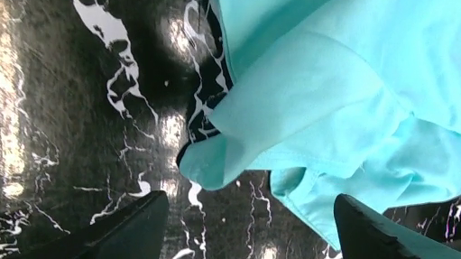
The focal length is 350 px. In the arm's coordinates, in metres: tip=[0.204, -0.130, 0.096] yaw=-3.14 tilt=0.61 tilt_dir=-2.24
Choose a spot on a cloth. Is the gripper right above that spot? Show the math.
Cloth: at (385, 53)
Spot straight below the gripper: (199, 139)
Offset right in the picture ≈ 0.107 m
Offset up in the picture ≈ 0.053 m
Picture right, in the arm's axes = (cos(yaw), sin(yaw)) = (cos(-3.14), sin(-3.14)) = (-1.000, -0.002)
Picture up, in the arm's axes = (-sin(yaw), cos(yaw)) = (0.002, -1.000)
Move = offset right × picture right + offset up × picture up = 0.107 × (-1.000, -0.002) + 0.053 × (0.002, -1.000) = (-0.107, -0.053) m
Target = tip + move = (0.204, -0.130) + (-0.107, -0.053) = (0.097, -0.183) m
Length of the move = √((-0.107)² + (-0.053)²) = 0.119 m
Lined up (within 0.02 m)? 0.119 ≥ 0.02, so no
